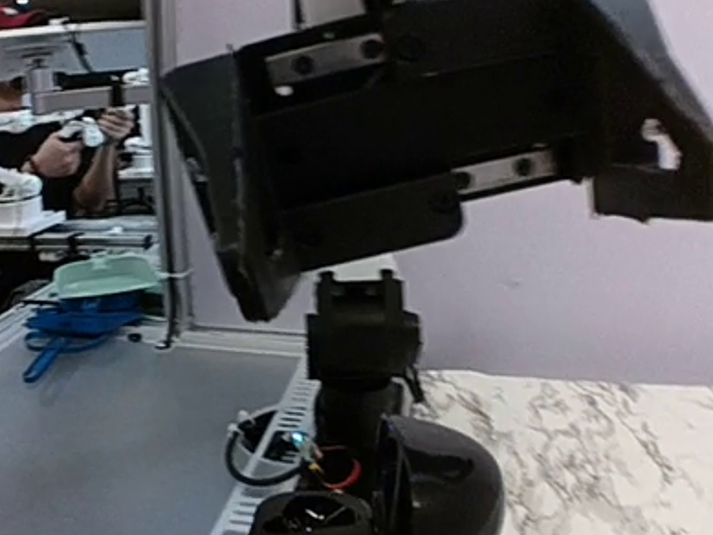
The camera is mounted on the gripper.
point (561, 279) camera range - 69.4 centimeters
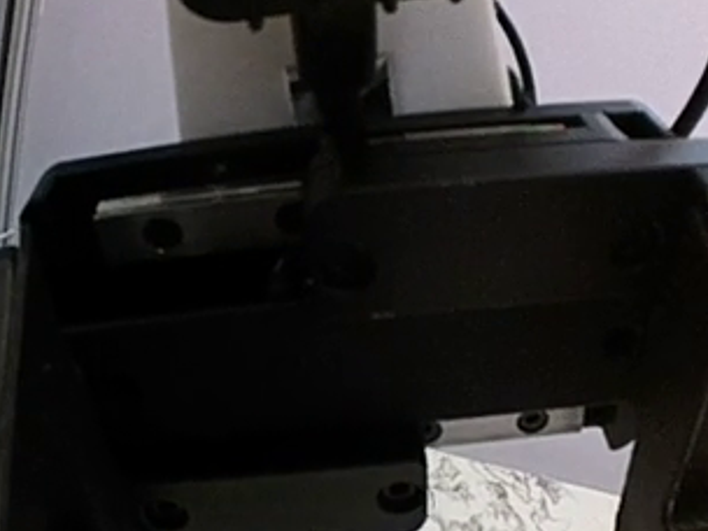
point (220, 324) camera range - 11.9 centimeters
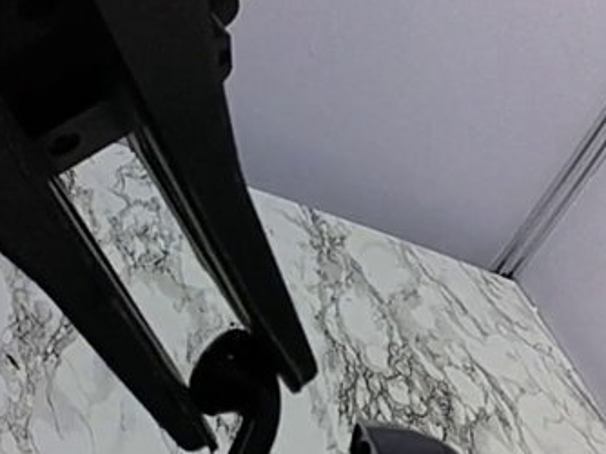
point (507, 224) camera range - 92.9 centimeters
